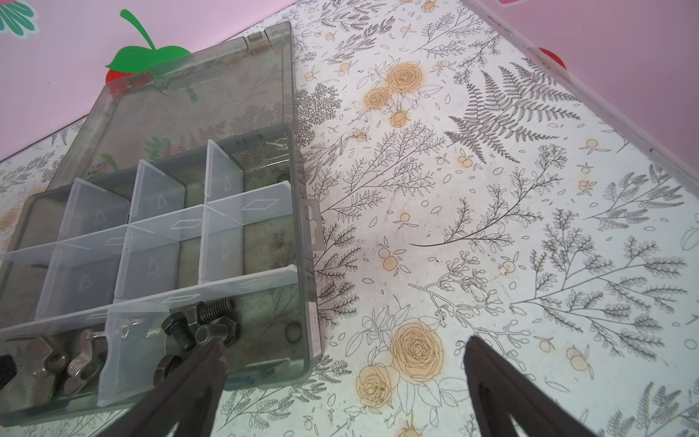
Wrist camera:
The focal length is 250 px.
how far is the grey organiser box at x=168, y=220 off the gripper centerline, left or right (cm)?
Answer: Looks like 16 centimeters left.
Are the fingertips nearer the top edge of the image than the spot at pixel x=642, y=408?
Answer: Yes.
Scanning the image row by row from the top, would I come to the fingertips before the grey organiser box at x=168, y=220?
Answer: No.
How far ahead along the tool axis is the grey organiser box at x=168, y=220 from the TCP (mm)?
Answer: Something like 128 millimeters.
